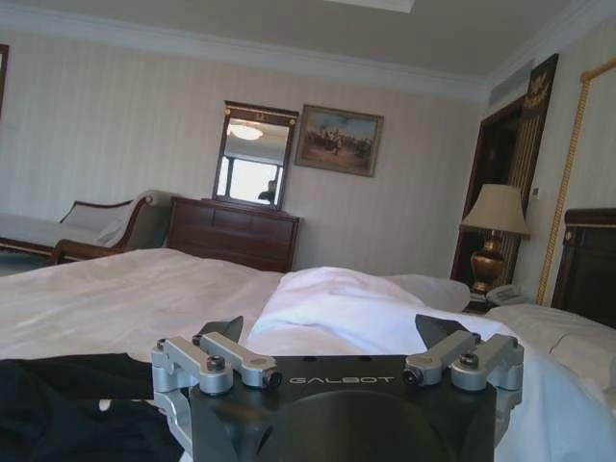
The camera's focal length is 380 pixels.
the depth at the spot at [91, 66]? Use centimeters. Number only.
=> 373.0
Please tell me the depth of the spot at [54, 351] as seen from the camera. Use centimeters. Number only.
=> 65.5
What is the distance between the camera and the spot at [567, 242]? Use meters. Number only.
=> 1.933
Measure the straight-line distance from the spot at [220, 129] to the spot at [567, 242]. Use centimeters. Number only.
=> 303.3
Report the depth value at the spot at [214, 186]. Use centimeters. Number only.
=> 372.7
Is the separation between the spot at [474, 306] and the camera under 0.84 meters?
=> Nope.
